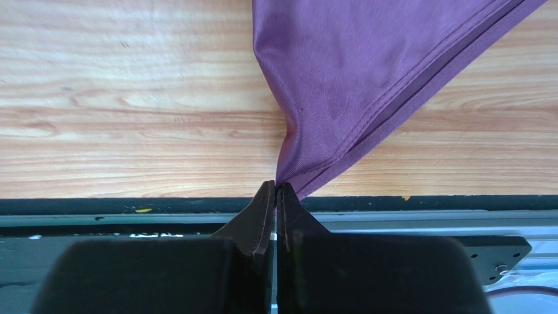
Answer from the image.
Compute the norm of the vector from the napkin at (367, 78) to the spot at pixel (29, 63).
(1) 26.2 cm
(2) 41.2 cm
(3) 16.6 cm
(3)
Say how far the spot at pixel (467, 23) is from the spot at pixel (394, 259).
(1) 20.7 cm
(2) 14.7 cm
(2)
Tell me the distance from the viewpoint to the spot at pixel (394, 259).
(1) 3.2 cm
(2) 5.4 cm
(1)
